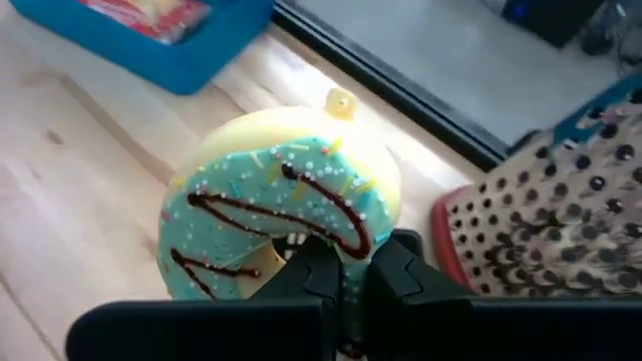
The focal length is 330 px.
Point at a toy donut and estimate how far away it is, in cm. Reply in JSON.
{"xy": [286, 173], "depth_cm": 7.9}
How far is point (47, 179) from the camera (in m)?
0.26
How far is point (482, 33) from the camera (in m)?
1.88
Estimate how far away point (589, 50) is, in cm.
185.1
